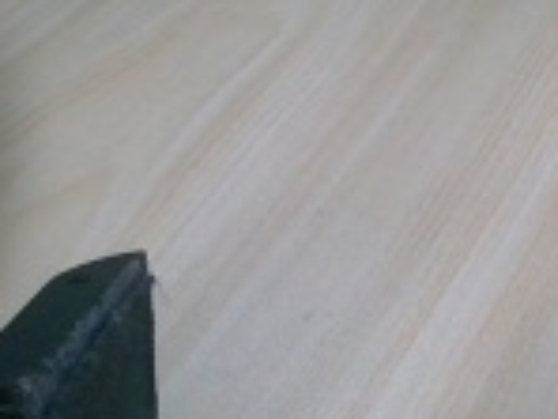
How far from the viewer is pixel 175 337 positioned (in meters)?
0.179

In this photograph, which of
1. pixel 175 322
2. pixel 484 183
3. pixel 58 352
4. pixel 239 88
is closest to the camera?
pixel 58 352

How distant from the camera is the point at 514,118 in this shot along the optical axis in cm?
21.8

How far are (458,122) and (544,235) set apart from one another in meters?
0.043

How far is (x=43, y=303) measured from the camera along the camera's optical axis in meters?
0.090

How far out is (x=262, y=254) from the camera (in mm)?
192

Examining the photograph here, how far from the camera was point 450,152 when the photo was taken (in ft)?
0.692

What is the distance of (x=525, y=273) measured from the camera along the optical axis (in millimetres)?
184

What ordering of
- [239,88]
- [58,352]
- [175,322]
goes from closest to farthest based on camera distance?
[58,352], [175,322], [239,88]

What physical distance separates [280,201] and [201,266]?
0.027 m

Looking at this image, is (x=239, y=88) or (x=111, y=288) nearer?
(x=111, y=288)

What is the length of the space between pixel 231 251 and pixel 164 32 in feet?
0.290

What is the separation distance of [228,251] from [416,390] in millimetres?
56

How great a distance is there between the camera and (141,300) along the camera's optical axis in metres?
0.098

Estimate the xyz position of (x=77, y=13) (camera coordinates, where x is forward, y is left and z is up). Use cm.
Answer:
(26.1, 6.1, 6.0)

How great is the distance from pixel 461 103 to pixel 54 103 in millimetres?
112

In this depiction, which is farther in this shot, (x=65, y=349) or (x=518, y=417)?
(x=518, y=417)

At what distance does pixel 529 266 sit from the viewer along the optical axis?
0.606 ft

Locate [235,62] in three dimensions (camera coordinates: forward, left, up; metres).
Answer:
(0.240, 0.012, 0.042)

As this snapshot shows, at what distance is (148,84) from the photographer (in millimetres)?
236

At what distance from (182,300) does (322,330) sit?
0.107 ft

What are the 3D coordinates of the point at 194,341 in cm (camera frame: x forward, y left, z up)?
(17.8, 1.8, -2.9)
